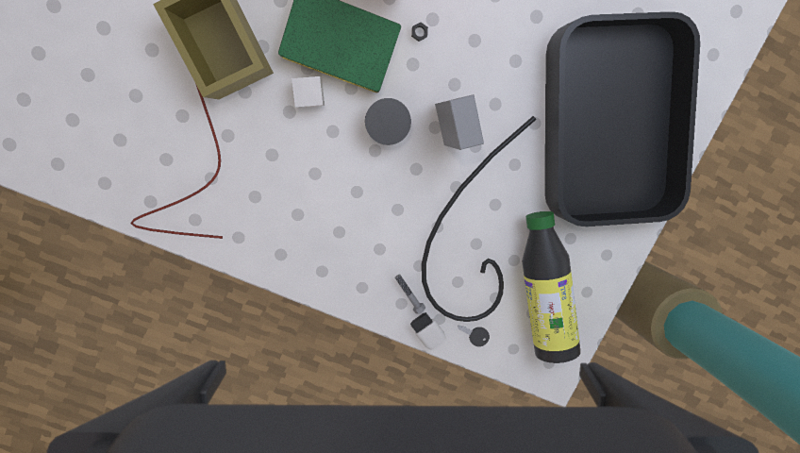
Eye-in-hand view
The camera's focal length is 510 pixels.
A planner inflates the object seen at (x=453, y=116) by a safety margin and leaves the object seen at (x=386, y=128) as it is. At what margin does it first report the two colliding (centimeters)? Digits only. 3
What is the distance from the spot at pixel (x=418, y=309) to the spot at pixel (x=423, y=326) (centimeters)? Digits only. 2
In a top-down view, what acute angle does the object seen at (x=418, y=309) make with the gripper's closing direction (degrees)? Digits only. 57
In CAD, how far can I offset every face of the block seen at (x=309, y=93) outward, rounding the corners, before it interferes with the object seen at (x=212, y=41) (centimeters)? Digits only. 2
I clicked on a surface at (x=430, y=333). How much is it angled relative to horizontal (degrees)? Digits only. 1
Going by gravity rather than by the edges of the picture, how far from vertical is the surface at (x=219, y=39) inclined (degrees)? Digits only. 90
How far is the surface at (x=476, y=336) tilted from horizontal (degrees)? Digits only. 0
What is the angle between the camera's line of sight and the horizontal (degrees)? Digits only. 78
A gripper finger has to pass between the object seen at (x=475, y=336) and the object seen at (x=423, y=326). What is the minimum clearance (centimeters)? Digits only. 2
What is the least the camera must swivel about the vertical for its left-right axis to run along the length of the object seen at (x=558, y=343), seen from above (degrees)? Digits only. 79
